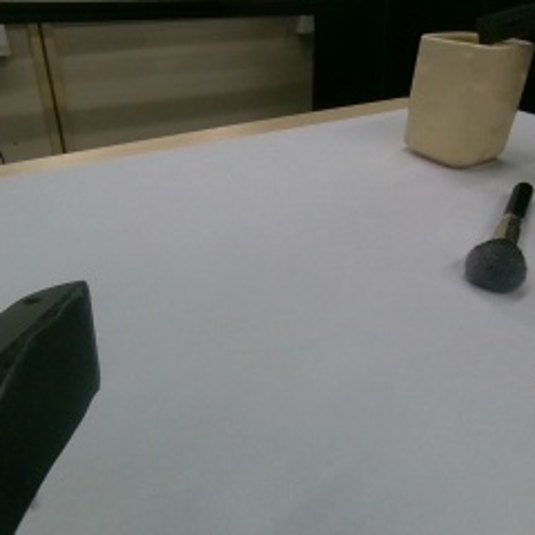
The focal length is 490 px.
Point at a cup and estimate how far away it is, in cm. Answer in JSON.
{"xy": [471, 74], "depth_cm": 41.1}
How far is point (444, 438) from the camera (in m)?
0.20
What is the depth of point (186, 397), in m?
0.21
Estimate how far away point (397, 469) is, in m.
0.19
